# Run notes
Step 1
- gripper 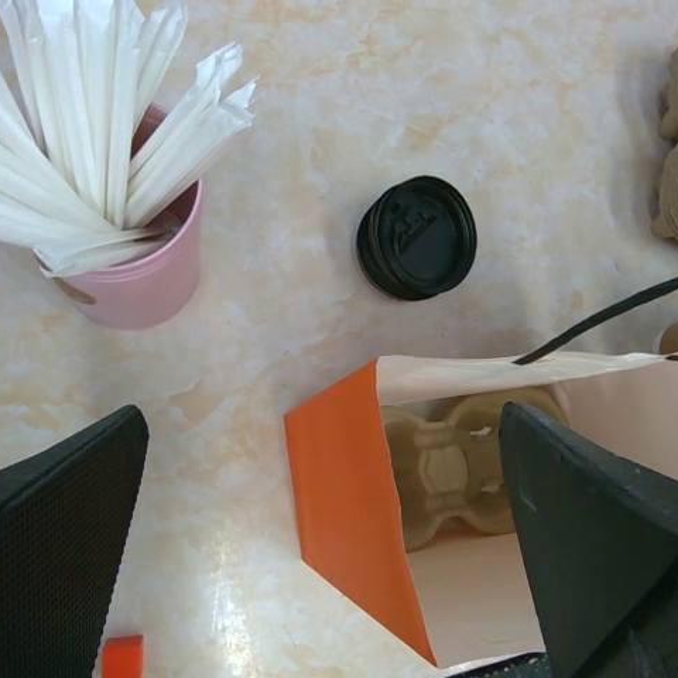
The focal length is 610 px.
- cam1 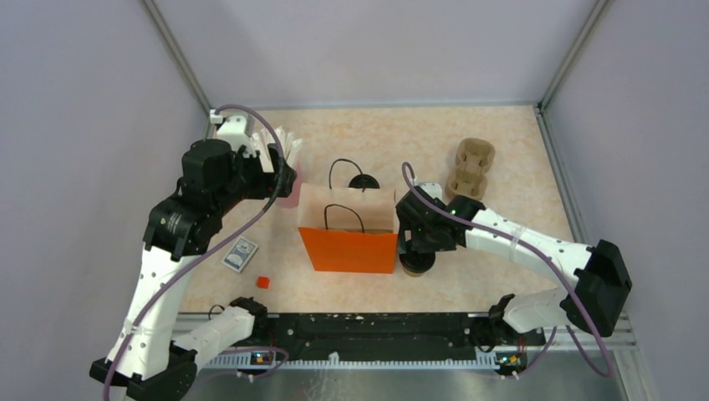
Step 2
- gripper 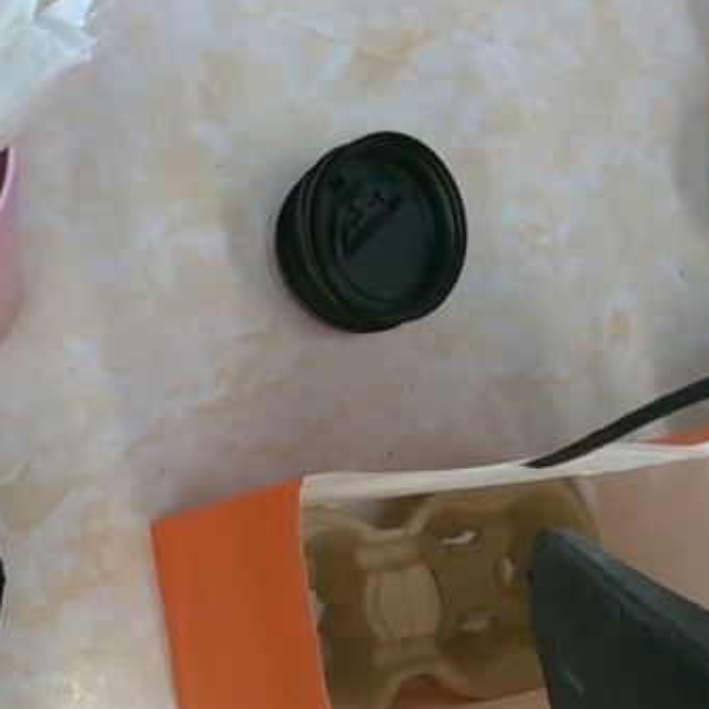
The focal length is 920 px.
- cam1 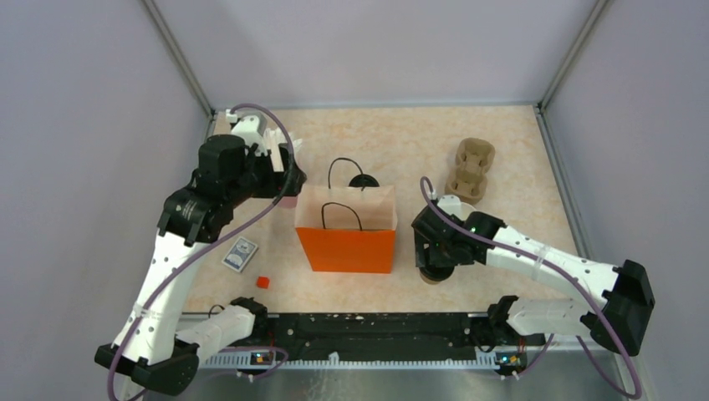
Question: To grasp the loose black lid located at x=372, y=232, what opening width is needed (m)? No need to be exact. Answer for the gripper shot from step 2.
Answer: 0.10 m

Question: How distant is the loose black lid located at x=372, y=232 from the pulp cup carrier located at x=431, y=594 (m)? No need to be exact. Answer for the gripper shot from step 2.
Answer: 0.18 m

